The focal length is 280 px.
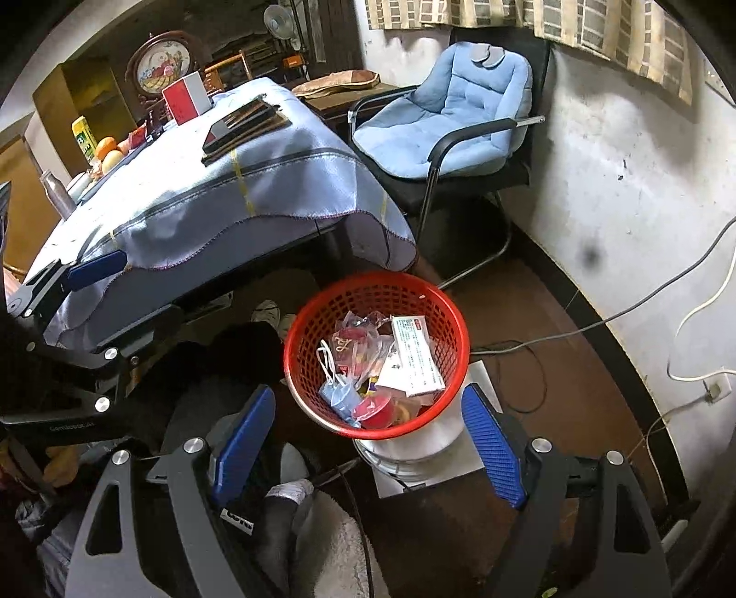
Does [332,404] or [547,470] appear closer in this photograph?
[547,470]

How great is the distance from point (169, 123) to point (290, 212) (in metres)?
0.963

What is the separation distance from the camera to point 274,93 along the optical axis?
344 millimetres

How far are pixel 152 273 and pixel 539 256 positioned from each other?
108.1 cm

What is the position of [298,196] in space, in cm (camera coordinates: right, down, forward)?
(-6.6, -10.7, 23.9)

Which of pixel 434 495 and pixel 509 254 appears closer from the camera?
pixel 434 495

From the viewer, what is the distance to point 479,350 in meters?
0.829

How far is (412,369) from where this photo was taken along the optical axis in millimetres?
313

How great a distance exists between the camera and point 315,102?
1.148 meters

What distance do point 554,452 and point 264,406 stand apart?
102mm

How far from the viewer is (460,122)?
732 mm

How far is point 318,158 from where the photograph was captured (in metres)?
0.219

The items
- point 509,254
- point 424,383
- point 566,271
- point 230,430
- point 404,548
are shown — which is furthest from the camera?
point 509,254

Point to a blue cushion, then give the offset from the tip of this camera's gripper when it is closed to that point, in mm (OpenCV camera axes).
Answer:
(414, 136), offset (137, -582, 621)

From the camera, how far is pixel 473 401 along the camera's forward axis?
10.3 centimetres

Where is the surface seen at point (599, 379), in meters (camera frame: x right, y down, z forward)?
(0.767, 0.226, 0.695)

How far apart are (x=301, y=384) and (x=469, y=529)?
25.37 inches

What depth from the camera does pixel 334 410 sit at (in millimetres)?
337
